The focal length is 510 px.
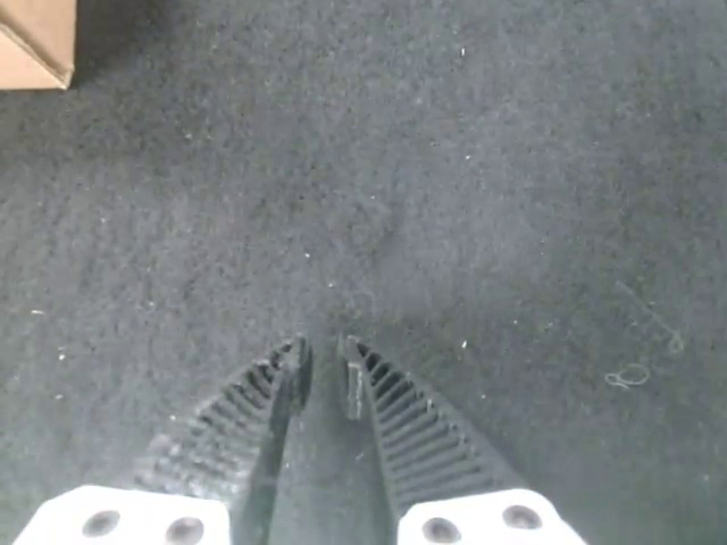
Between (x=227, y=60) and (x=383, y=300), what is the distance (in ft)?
0.274

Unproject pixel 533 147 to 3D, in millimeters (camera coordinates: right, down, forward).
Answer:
(52, -35, 152)

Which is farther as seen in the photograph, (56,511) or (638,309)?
(638,309)

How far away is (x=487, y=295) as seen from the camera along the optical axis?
14.6cm

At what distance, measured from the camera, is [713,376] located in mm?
143

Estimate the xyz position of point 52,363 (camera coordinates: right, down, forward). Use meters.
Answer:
(-0.081, 0.026, 0.139)

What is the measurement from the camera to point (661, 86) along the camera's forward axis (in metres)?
0.160

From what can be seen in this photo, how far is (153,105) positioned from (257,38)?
0.118 feet

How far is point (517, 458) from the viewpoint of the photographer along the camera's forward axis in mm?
140

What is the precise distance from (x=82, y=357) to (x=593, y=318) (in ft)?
0.462

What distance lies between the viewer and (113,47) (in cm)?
15.6

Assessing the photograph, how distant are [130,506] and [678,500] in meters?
0.139

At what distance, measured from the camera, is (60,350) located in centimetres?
13.9

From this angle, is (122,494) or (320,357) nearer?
(122,494)

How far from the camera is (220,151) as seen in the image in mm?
149

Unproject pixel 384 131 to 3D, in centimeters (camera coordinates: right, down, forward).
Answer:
(0.8, -4.0, 15.2)

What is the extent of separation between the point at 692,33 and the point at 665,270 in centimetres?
8.0

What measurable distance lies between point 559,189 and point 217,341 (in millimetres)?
107

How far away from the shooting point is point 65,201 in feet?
0.475

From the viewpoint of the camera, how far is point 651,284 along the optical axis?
0.147m

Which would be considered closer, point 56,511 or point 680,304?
point 56,511
